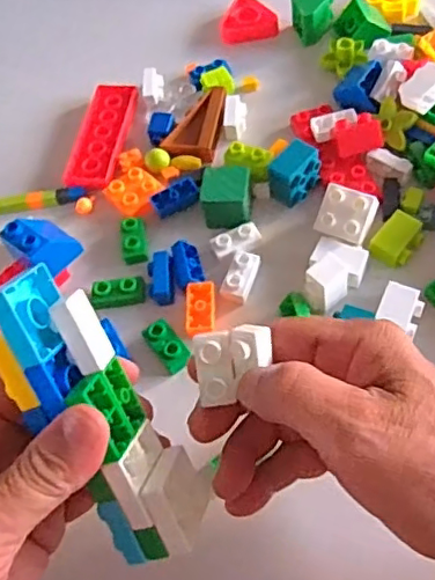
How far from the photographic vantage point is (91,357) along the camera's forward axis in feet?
0.904

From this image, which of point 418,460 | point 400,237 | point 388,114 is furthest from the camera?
point 388,114

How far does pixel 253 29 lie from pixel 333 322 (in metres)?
0.341

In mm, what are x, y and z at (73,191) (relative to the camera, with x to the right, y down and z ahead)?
(-99, -70, 468)

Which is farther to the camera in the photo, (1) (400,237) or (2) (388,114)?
(2) (388,114)

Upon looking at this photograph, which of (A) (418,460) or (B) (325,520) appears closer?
(A) (418,460)

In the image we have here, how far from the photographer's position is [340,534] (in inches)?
13.64

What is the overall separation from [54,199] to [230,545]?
25.7 cm

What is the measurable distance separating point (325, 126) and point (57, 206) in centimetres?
19.6

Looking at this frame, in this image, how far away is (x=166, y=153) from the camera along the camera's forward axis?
1.535 feet

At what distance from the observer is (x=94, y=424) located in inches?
9.99

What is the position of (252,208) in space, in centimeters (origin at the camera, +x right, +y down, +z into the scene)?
(2.5, -5.6, 44.6)

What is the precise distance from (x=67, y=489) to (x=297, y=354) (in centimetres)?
10.5

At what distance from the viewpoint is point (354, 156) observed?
1.430 ft

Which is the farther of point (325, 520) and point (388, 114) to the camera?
point (388, 114)

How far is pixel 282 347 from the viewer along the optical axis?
289 millimetres

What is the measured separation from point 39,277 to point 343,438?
137 mm

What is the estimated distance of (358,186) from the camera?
0.430m

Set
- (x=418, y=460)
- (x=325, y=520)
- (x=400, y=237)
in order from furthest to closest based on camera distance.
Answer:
(x=400, y=237), (x=325, y=520), (x=418, y=460)

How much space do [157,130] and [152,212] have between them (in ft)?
0.232

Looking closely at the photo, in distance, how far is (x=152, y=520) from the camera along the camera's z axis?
27.4 centimetres

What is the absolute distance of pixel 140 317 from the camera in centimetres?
41.3

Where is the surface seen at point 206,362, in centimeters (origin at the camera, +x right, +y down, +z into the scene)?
(-0.4, 3.0, 28.7)
